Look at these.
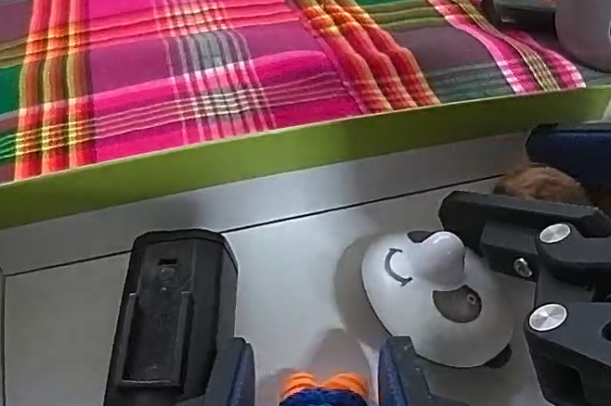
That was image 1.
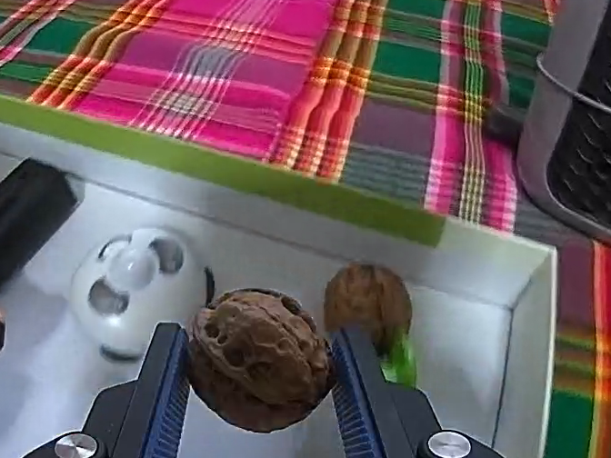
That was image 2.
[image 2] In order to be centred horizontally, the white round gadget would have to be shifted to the right.
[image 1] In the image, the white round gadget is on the right.
